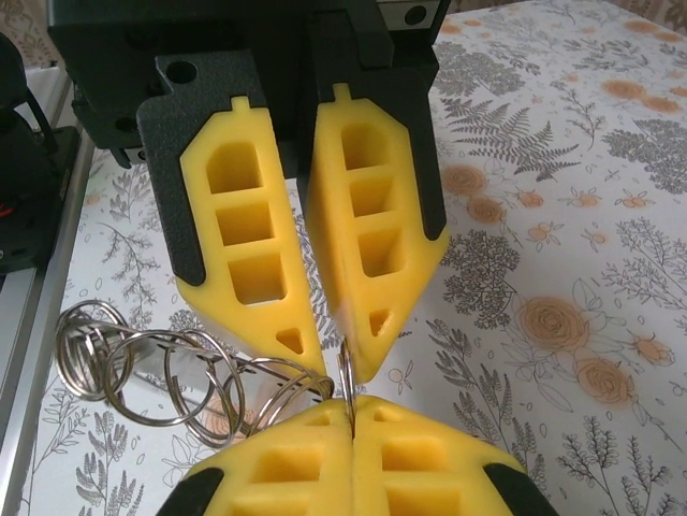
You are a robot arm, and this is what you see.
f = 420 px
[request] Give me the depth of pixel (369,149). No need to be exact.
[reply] 10 centimeters
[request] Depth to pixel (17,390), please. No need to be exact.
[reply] 25 centimeters
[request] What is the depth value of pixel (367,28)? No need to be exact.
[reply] 10 centimeters
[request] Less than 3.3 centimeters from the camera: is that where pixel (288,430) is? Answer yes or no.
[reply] No
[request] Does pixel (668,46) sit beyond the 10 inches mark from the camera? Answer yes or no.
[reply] Yes
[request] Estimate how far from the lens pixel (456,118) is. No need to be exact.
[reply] 42 centimeters
